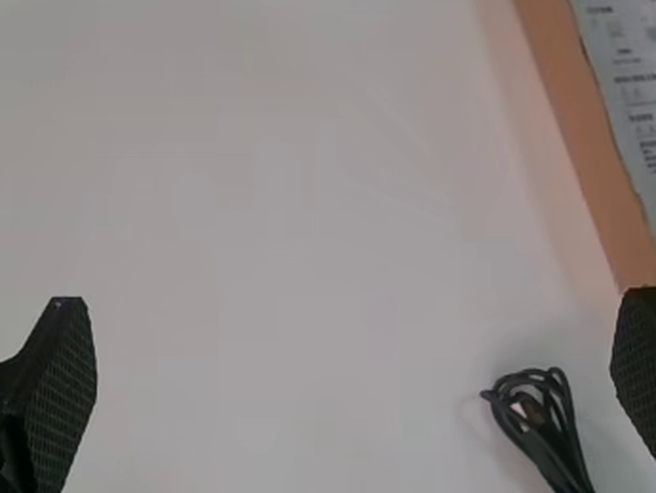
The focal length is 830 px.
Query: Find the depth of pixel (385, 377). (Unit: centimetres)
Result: 34.9 centimetres
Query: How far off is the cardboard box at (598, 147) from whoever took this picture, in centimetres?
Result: 38.8 centimetres
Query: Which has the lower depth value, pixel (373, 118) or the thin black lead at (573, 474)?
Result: the thin black lead at (573, 474)
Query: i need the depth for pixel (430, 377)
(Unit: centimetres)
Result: 35.5 centimetres
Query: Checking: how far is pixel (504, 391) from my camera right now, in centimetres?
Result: 35.1 centimetres
